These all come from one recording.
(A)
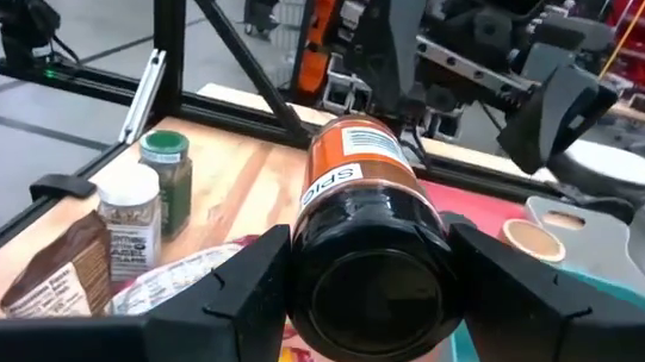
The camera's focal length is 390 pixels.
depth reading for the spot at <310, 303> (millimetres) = 88
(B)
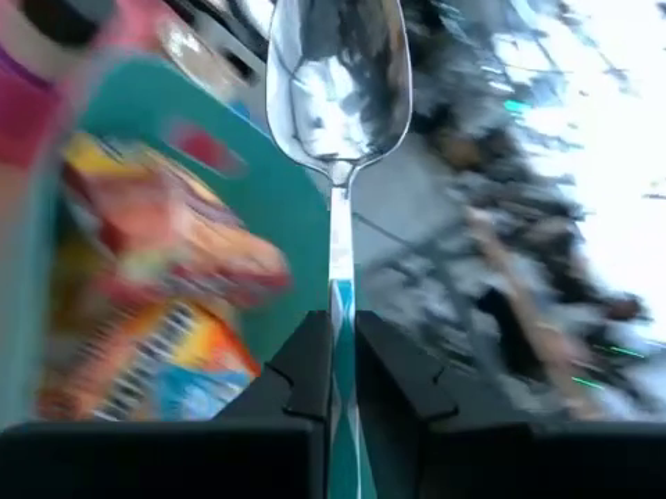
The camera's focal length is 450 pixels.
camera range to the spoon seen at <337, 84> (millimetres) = 132
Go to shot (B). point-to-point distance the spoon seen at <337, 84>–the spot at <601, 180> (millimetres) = 4069
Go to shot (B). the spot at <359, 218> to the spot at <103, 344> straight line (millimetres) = 3471
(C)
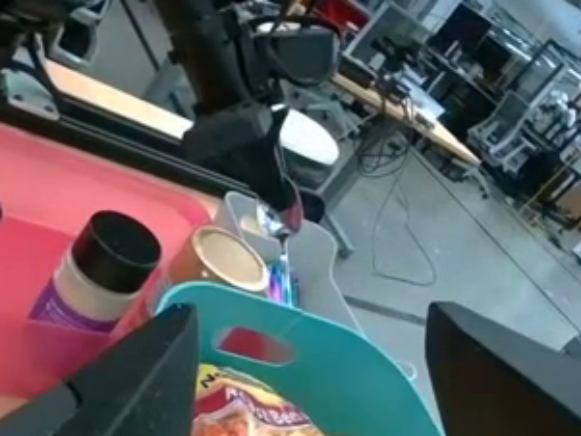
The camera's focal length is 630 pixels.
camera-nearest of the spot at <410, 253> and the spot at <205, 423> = spot at <205, 423>
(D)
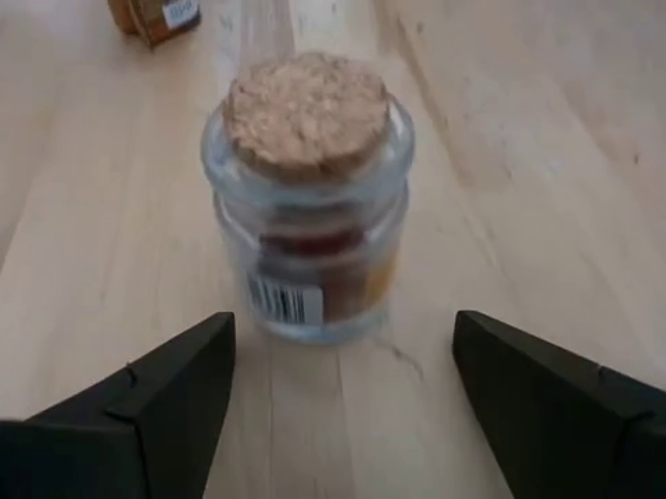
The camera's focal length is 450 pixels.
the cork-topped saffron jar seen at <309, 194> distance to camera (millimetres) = 69
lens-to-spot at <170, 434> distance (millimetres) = 66
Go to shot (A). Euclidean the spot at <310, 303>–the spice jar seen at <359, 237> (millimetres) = 19
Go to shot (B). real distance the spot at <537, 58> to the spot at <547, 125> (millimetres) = 669
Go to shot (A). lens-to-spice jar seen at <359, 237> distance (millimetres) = 84
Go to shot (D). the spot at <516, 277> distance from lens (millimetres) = 116
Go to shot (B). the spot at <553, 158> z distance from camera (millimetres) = 3863
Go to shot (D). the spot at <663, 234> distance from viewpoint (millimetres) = 123
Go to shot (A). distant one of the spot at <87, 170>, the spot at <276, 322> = spot at <87, 170>
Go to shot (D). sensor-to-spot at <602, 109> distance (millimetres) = 150
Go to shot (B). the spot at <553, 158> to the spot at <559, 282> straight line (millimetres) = 1257
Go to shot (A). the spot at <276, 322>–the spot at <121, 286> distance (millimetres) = 300
